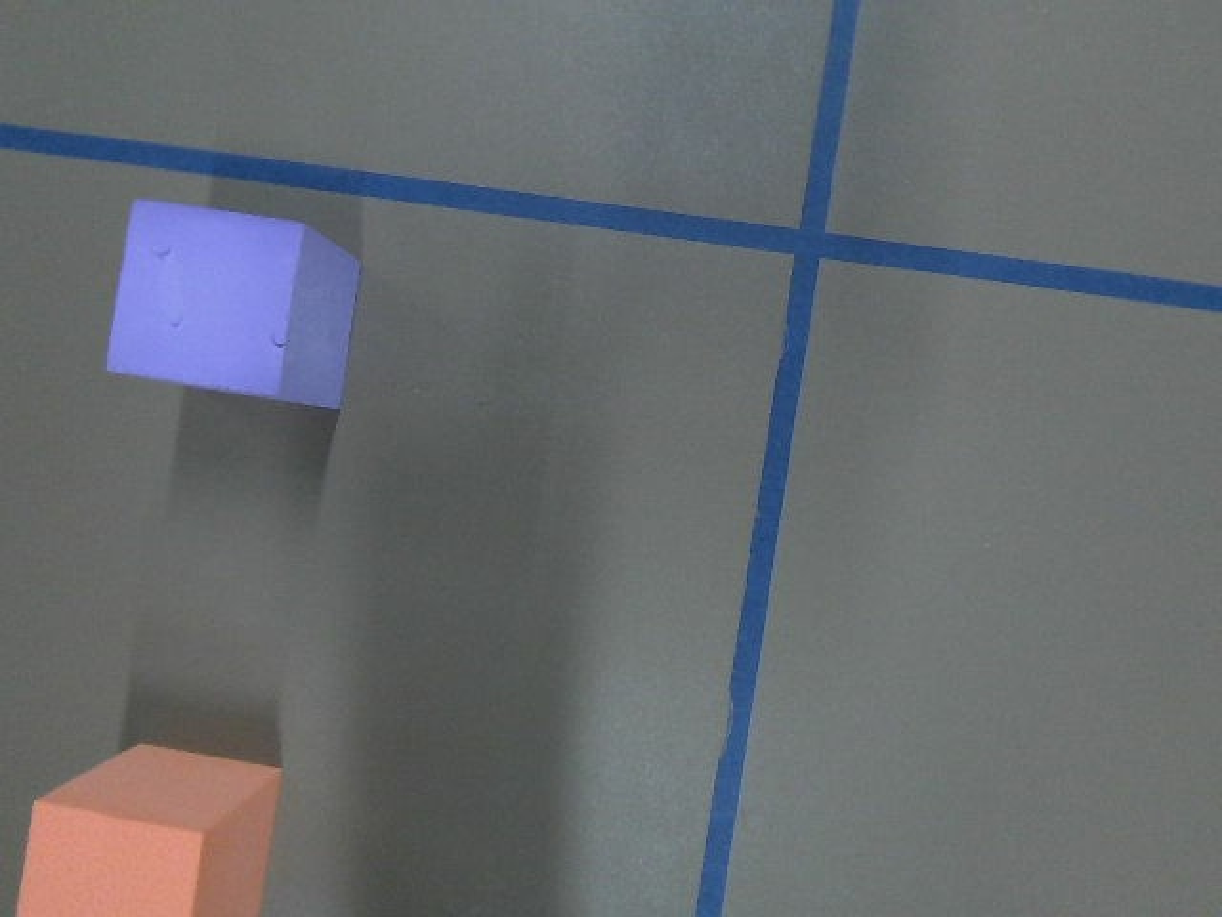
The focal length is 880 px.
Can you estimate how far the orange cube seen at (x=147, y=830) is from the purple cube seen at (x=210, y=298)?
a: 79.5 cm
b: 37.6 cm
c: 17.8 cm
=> c
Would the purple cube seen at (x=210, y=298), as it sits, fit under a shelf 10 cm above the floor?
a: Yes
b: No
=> a
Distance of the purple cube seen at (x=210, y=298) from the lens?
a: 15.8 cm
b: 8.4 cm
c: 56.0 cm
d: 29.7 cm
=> d
